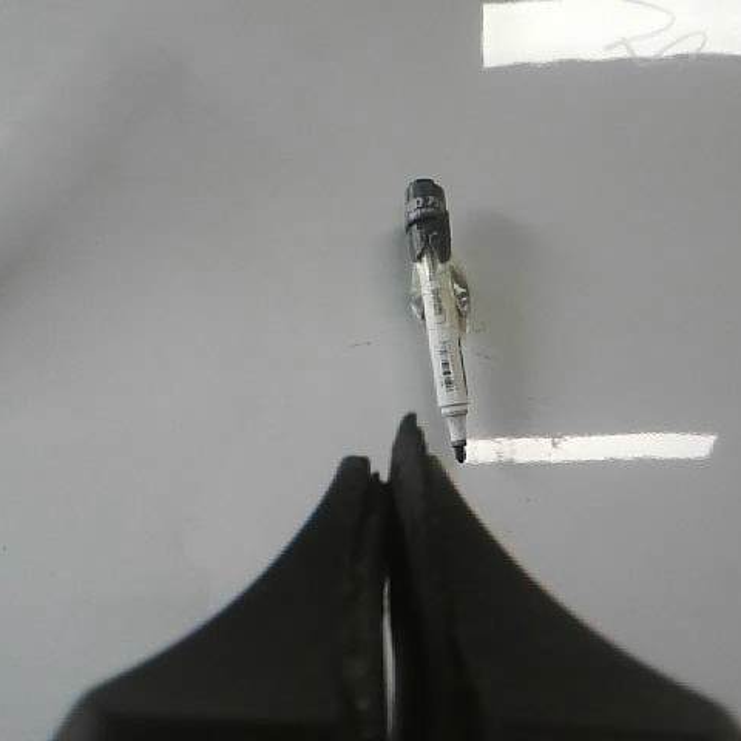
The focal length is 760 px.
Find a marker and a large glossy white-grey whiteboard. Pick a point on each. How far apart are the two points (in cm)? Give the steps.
Marker: pixel (442, 304), depth ≈ 35.0 cm
Large glossy white-grey whiteboard: pixel (164, 324), depth ≈ 38.1 cm
Difference in the image plane ≈ 13.8 cm
Depth difference = 38.1 - 35.0 = 3.1 cm
Straight-line distance = sqrt(difference in the image plane^2 + depth difference^2) = sqrt(13.8^2 + 3.1^2) = 14.1 cm
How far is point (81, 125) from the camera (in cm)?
41.0
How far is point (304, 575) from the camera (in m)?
0.08
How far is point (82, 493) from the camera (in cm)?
36.2
